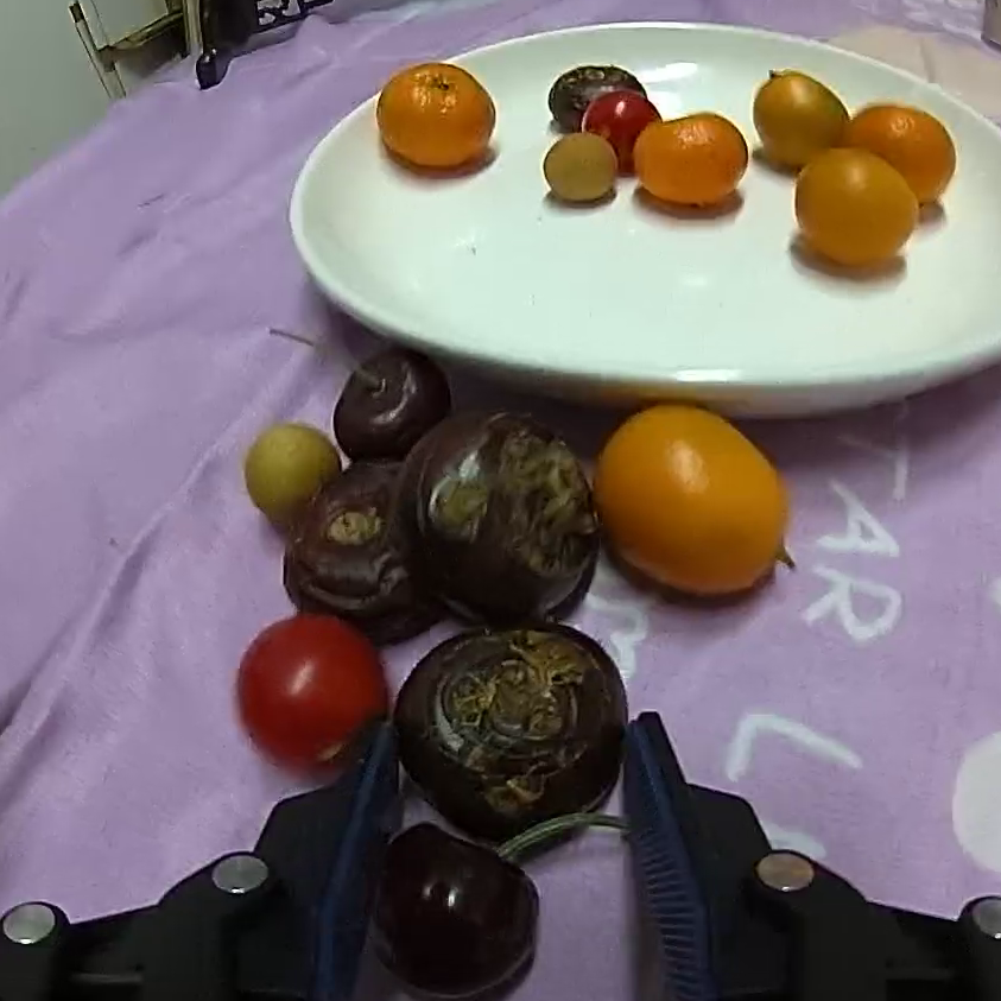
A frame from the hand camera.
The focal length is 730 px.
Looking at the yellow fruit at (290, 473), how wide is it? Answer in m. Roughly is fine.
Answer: roughly 0.02 meters
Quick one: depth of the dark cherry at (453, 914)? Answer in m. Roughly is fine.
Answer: Around 0.10 meters.
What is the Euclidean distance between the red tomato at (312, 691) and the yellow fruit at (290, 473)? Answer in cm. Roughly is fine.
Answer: Best guess: 6 centimeters.
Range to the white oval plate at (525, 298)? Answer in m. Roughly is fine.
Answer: Estimated at 0.20 meters.
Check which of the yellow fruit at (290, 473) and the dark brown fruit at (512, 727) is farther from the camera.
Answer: The yellow fruit is more distant.
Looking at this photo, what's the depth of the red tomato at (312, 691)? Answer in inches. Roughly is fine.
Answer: It's about 5 inches away.
